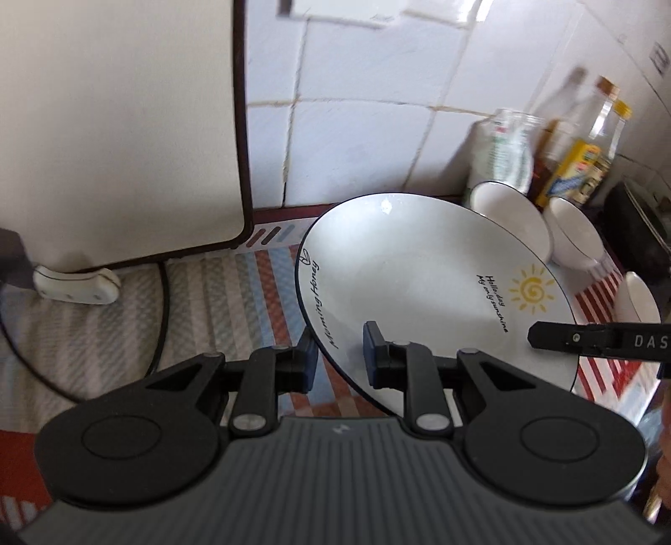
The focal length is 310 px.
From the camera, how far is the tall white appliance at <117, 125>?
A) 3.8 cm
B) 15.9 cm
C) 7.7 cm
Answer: B
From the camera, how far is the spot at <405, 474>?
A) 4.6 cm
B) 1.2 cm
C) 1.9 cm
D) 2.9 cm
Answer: A
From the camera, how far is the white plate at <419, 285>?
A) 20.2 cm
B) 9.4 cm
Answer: A
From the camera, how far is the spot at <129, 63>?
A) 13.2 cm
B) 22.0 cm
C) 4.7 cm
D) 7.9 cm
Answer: A
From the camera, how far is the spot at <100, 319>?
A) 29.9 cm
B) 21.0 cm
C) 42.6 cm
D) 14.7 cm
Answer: B
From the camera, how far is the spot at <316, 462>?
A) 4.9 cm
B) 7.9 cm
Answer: A
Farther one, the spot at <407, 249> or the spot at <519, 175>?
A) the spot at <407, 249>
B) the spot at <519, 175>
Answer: B
